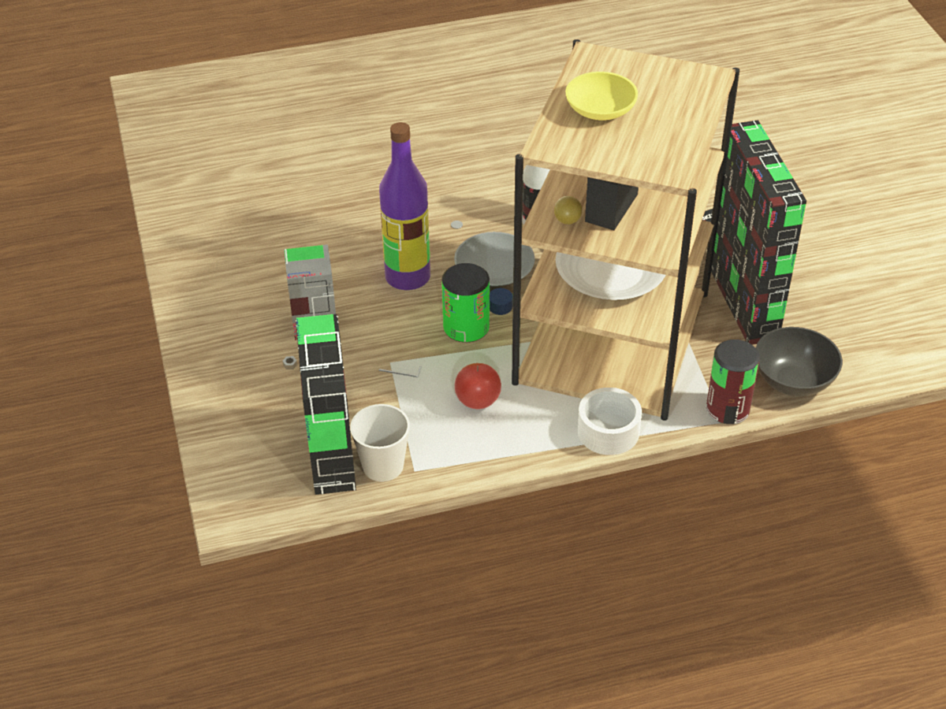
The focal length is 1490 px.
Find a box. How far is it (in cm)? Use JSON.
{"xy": [325, 403], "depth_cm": 201.8}
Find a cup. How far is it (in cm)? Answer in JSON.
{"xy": [381, 440], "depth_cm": 219.2}
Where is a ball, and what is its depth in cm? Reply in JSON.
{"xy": [567, 209], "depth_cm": 208.1}
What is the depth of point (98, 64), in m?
4.532
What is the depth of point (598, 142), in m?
2.010
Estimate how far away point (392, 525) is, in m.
3.283
